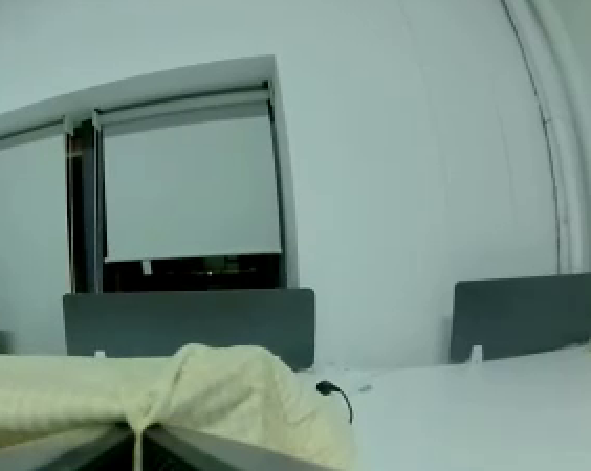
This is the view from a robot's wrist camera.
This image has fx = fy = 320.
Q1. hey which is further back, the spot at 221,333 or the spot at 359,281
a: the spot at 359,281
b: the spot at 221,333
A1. a: the spot at 359,281

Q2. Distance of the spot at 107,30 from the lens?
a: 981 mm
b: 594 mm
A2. a: 981 mm

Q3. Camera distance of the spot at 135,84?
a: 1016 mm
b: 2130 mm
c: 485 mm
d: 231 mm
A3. a: 1016 mm

